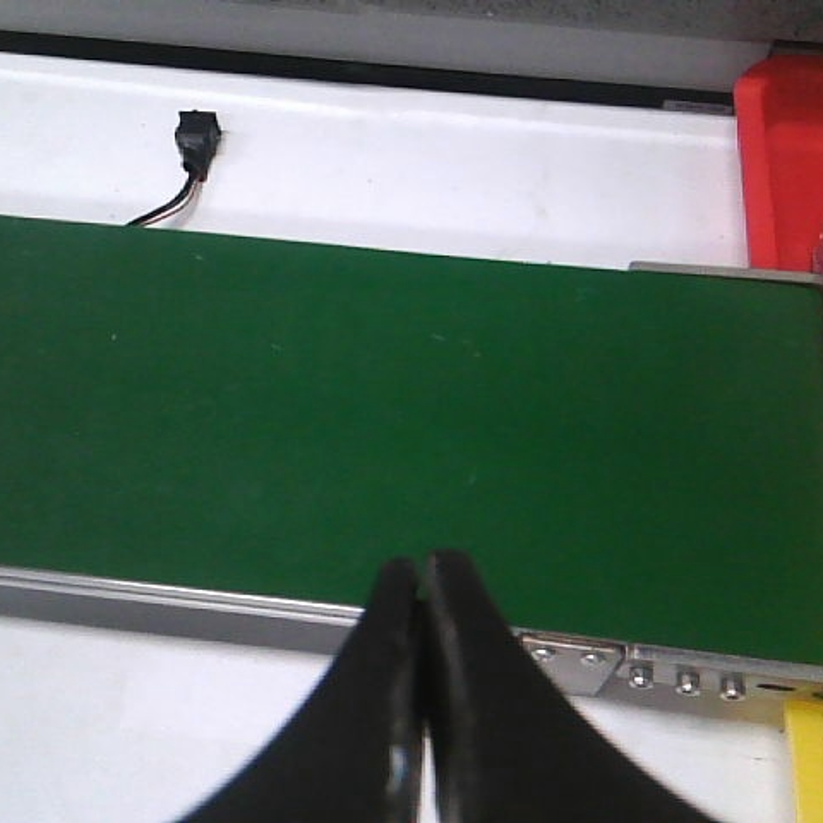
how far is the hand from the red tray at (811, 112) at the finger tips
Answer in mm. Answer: The red tray at (811, 112) is 432 mm away.
